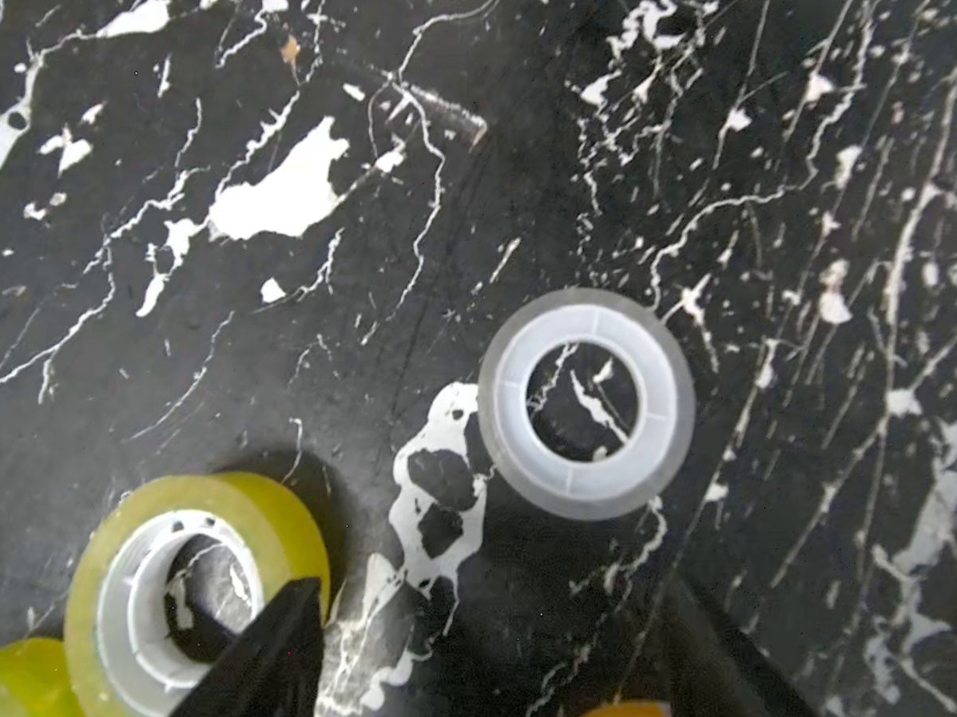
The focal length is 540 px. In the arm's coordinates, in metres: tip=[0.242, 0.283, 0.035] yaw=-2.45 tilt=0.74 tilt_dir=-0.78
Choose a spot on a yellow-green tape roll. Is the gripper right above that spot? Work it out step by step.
Yellow-green tape roll: at (130, 670)
Where the gripper would land: (506, 578)
Offset right in the picture ≈ -0.074 m
Offset up in the picture ≈ -0.016 m
Picture right, in the arm's axes = (cos(yaw), sin(yaw)) = (cos(-2.45), sin(-2.45)) = (-0.770, -0.638)
Picture up, in the arm's axes = (-sin(yaw), cos(yaw)) = (0.638, -0.770)
Move = offset right · picture right + offset up · picture up = -0.074 · (-0.770, -0.638) + (-0.016) · (0.638, -0.770) = (0.047, 0.060) m
New position = tip + move = (0.242, 0.283) + (0.047, 0.060) = (0.289, 0.343) m
Distance to move = √(0.047² + 0.060²) = 0.076 m
Lined up (within 0.02 m)? 0.076 ≥ 0.02, so no
